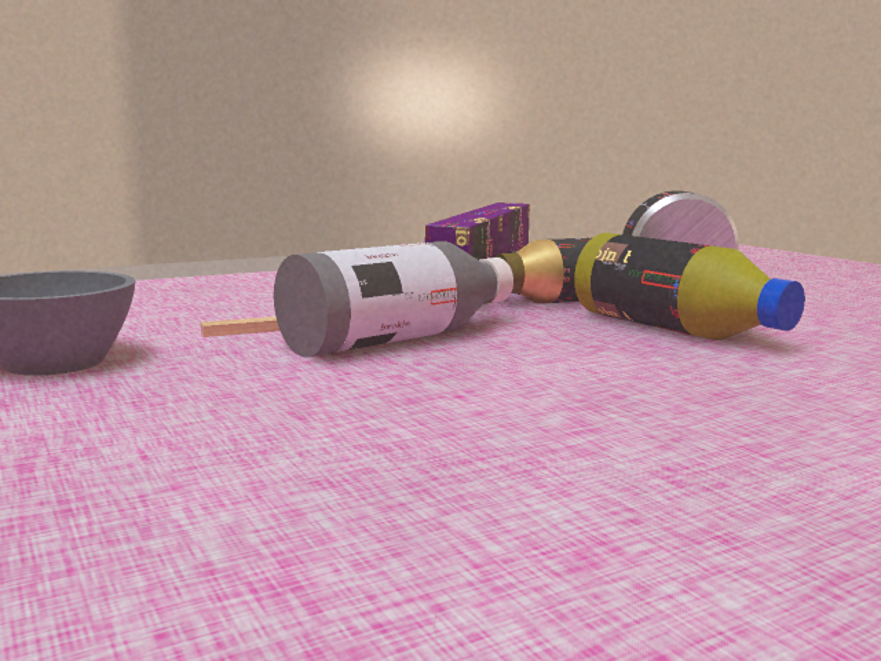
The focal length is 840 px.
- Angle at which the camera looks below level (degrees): 13
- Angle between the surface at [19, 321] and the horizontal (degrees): 72
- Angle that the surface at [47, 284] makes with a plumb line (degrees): 13
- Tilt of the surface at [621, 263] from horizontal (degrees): 62
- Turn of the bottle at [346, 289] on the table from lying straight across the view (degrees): 40
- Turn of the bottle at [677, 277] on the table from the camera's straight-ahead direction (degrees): 38
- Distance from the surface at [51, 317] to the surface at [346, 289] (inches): 5.9
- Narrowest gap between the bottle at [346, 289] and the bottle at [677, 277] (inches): 2.1
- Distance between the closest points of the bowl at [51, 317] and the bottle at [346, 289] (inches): 3.0
